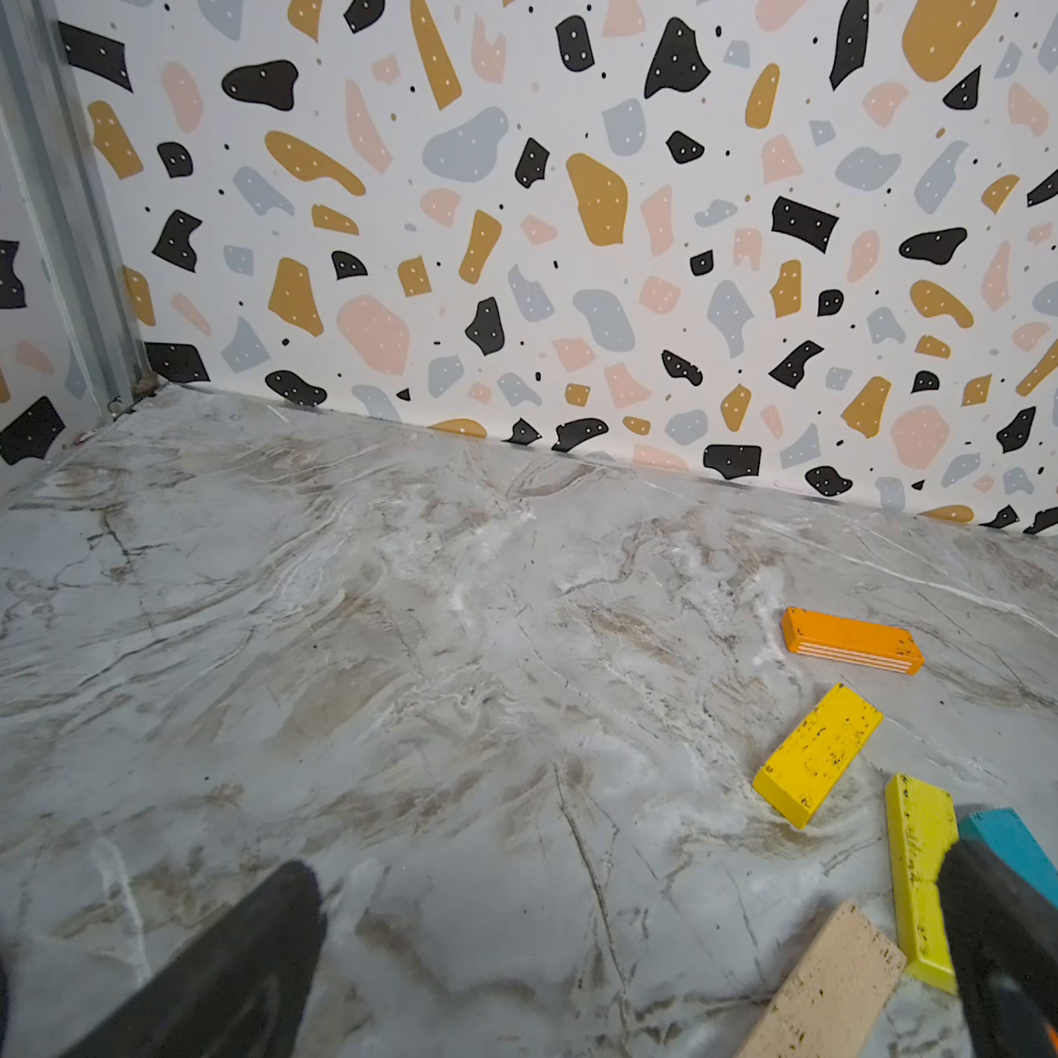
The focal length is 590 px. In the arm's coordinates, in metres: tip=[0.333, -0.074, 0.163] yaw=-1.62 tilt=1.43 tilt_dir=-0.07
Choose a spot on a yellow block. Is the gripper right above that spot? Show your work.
Yellow block: pixel (815, 755)
Spot straight below the gripper: below the picture
Offset right in the picture ≈ 0.135 m
Offset up in the picture ≈ 0.144 m
Picture right, in the arm's axes = (cos(yaw), sin(yaw)) = (cos(-1.62), sin(-1.62)) = (-0.049, -0.999)
Picture up, in the arm's axes = (-sin(yaw), cos(yaw)) = (0.999, -0.049)
Move = offset right × picture right + offset up × picture up = 0.135 × (-0.049, -0.999) + 0.144 × (0.999, -0.049) = (0.137, -0.142) m
Target = tip + move = (0.333, -0.074) + (0.137, -0.142) = (0.470, -0.216) m
Distance to move = √(0.137² + (-0.142)²) = 0.197 m
Lined up (within 0.02 m)? 0.197 ≥ 0.02, so no
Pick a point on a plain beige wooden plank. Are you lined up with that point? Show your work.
Plain beige wooden plank: pixel (832, 997)
Spot straight below the gripper: below the picture
Offset right in the picture ≈ 0.115 m
Offset up in the picture ≈ 0.043 m
Picture right, in the arm's axes = (cos(yaw), sin(yaw)) = (cos(-1.62), sin(-1.62)) = (-0.049, -0.999)
Picture up, in the arm's axes = (-sin(yaw), cos(yaw)) = (0.999, -0.049)
Move = offset right × picture right + offset up × picture up = 0.115 × (-0.049, -0.999) + 0.043 × (0.999, -0.049) = (0.037, -0.117) m
Target = tip + move = (0.333, -0.074) + (0.037, -0.117) = (0.370, -0.191) m
Distance to move = √(0.037² + (-0.117)²) = 0.123 m
Lined up (within 0.02 m)? 0.123 ≥ 0.02, so no
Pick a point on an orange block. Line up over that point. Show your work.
Orange block: pixel (815, 633)
Spot straight below the gripper: below the picture
Offset right in the picture ≈ 0.162 m
Offset up in the picture ≈ 0.232 m
Picture right, in the arm's axes = (cos(yaw), sin(yaw)) = (cos(-1.62), sin(-1.62)) = (-0.049, -0.999)
Picture up, in the arm's axes = (-sin(yaw), cos(yaw)) = (0.999, -0.049)
Move = offset right × picture right + offset up × picture up = 0.162 × (-0.049, -0.999) + 0.232 × (0.999, -0.049) = (0.224, -0.173) m
Target = tip + move = (0.333, -0.074) + (0.224, -0.173) = (0.557, -0.247) m
Distance to move = √(0.224² + (-0.173)²) = 0.283 m
Lined up already (within 0.02 m)? 0.283 ≥ 0.02, so no
